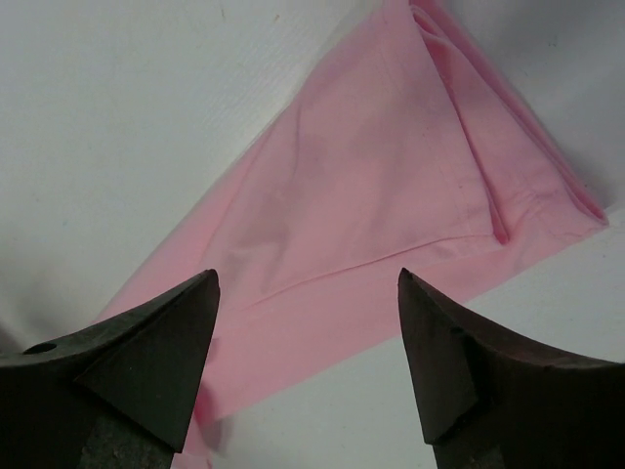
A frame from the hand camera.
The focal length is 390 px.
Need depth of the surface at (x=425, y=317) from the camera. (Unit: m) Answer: ~0.110 meters
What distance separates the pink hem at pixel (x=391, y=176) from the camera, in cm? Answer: ~22.3 centimeters
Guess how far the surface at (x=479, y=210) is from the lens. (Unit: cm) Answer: ~21.4 centimeters
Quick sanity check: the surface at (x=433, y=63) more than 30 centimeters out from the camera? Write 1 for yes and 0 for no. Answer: 0
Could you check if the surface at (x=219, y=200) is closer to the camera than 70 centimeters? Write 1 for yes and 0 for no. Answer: 1
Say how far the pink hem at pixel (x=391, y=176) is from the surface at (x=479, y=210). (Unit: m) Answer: ~0.053 meters
